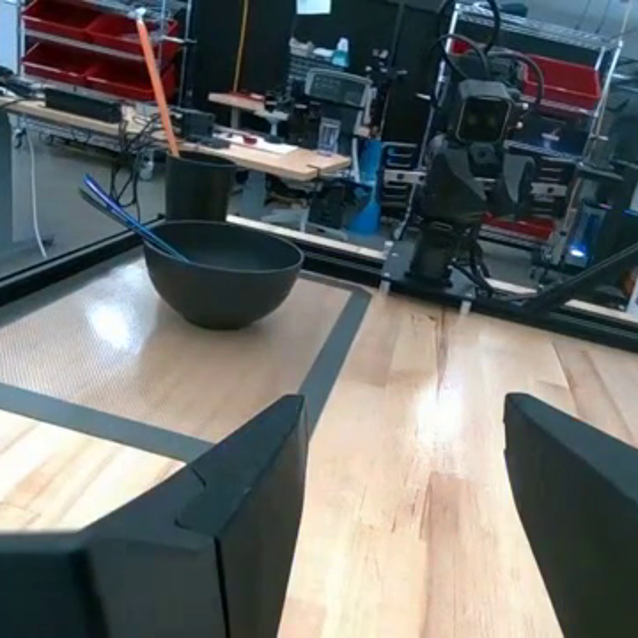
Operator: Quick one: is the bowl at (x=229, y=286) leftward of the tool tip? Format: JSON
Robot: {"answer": true}
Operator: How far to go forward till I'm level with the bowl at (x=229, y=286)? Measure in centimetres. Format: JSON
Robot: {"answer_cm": 37.8}
